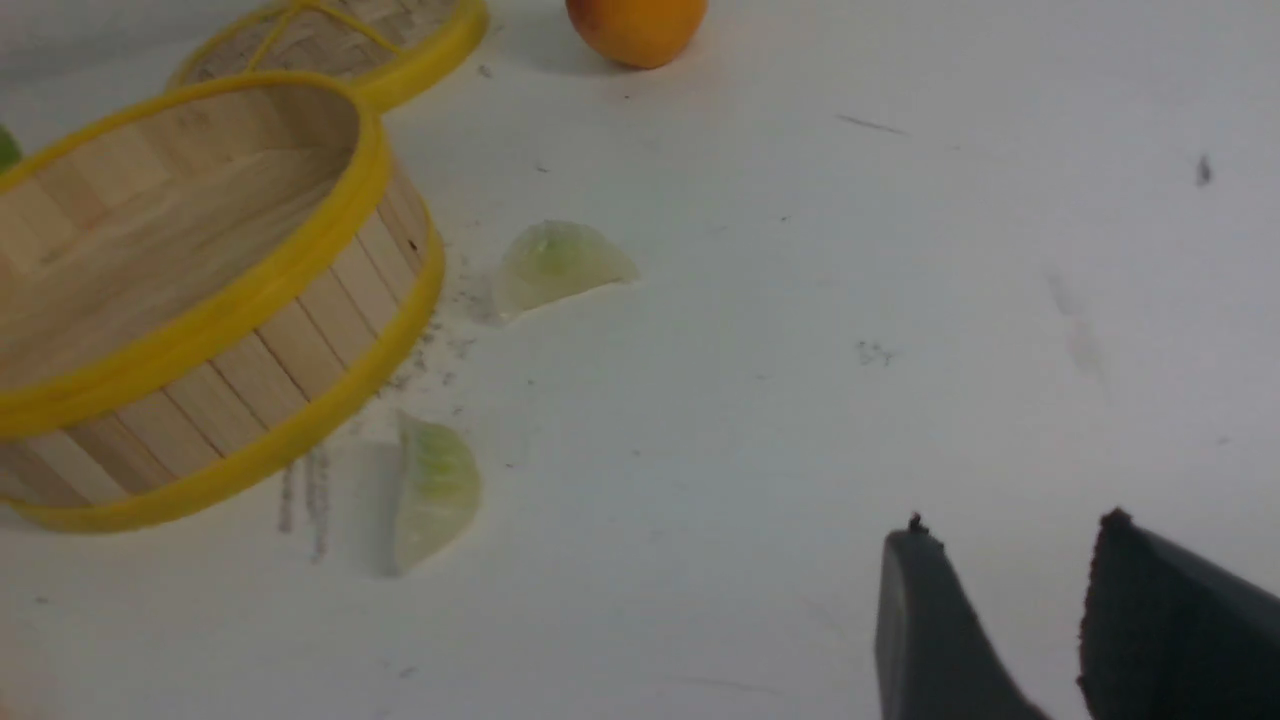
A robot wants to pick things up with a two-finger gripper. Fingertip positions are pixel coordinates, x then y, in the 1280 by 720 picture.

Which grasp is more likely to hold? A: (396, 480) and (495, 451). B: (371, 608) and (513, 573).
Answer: A

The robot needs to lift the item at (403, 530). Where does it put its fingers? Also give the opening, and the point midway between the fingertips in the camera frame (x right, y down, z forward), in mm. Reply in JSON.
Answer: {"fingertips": [[392, 497], [504, 475]], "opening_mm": 41, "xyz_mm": [-73, 38, 313]}

